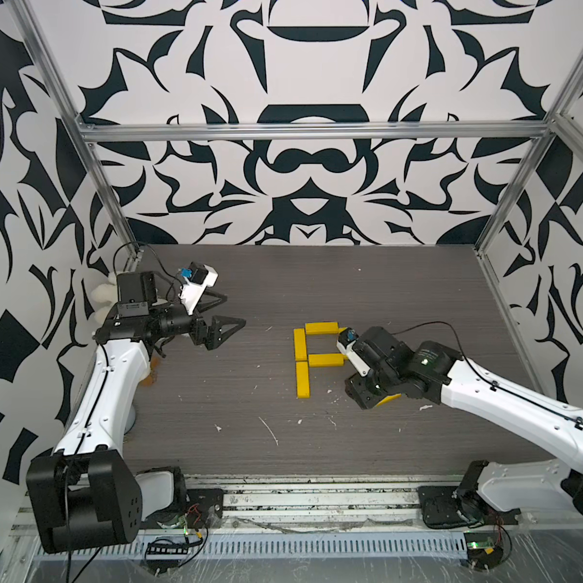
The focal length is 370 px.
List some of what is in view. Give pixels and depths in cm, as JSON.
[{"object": "aluminium horizontal frame bar", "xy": [163, 130], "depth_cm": 94.4}, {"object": "aluminium left frame post", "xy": [30, 35], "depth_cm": 76.1}]
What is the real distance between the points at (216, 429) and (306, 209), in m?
0.687
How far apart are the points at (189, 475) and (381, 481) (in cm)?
41.9
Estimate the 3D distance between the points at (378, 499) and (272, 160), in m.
0.874
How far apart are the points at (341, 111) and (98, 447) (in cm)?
87.5
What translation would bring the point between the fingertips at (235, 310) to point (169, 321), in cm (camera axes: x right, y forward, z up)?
-10.4, -9.3, -1.5
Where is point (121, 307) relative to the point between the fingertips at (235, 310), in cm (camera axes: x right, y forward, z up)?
-17.1, -13.9, 1.4
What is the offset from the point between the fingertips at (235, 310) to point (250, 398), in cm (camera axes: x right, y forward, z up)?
1.4, 14.7, -22.8
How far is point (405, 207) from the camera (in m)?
1.164
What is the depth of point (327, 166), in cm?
105.5
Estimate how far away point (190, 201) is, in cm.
113.0
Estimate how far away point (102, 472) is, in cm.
39.4
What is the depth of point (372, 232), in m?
1.226
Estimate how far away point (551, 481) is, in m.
0.510
